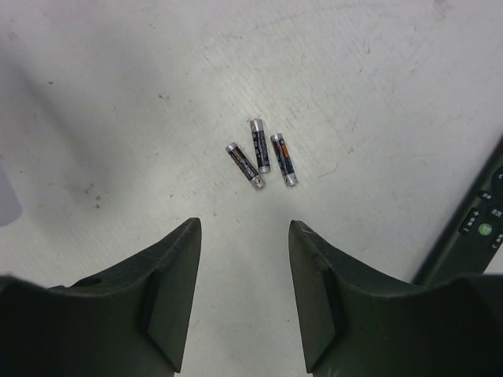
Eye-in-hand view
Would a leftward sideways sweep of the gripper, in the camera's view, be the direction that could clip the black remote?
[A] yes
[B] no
B
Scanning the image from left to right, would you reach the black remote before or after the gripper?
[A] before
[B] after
B
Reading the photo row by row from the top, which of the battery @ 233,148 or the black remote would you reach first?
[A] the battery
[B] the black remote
A
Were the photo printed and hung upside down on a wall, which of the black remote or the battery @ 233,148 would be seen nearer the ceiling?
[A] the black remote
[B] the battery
A
